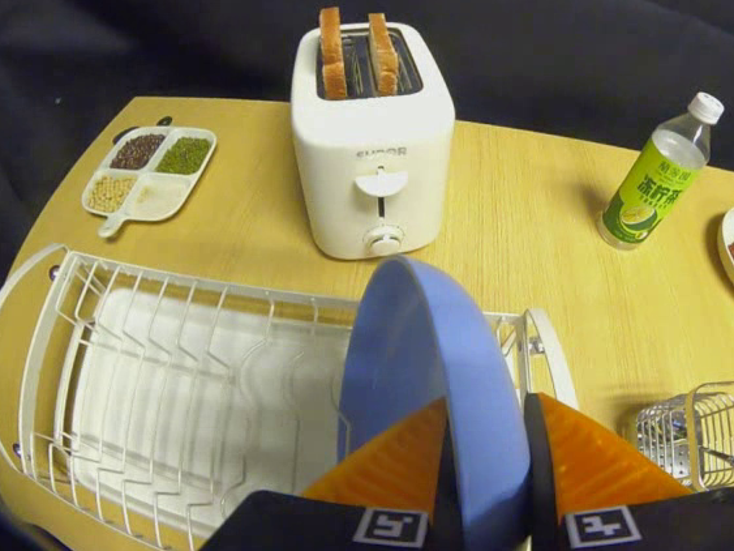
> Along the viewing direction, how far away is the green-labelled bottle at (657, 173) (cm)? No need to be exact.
31 centimeters.
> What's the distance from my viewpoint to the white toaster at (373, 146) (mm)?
282 millimeters.
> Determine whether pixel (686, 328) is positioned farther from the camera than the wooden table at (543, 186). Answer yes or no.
No.
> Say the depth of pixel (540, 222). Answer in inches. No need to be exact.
17 inches.
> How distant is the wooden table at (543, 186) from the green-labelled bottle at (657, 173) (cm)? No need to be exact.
16 centimeters.
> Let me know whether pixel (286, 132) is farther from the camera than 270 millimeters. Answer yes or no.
Yes.
